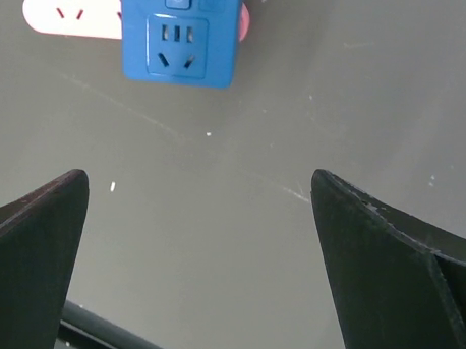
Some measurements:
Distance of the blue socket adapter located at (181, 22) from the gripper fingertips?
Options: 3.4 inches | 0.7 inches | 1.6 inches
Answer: 3.4 inches
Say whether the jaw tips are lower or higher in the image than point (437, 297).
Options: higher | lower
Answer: higher
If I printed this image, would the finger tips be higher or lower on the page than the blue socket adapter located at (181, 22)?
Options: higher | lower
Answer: lower
